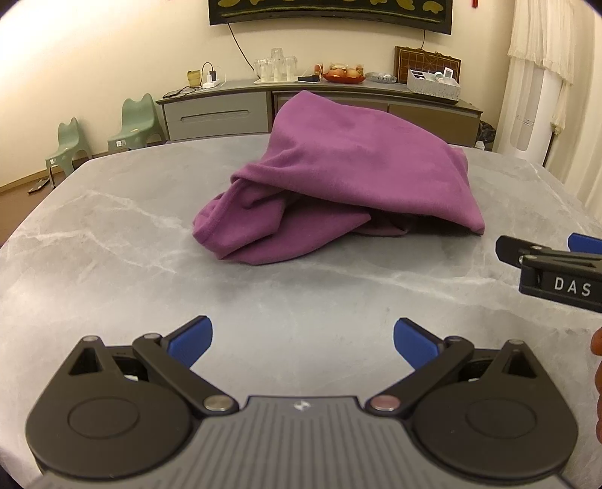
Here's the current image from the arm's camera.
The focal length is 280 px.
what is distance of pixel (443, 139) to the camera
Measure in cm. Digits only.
130.1
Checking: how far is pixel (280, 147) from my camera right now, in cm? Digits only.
25.4
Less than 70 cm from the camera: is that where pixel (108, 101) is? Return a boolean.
False
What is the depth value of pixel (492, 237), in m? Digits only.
0.281
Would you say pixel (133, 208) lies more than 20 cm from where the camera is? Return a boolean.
True
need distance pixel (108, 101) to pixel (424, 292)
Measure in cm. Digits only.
230.6
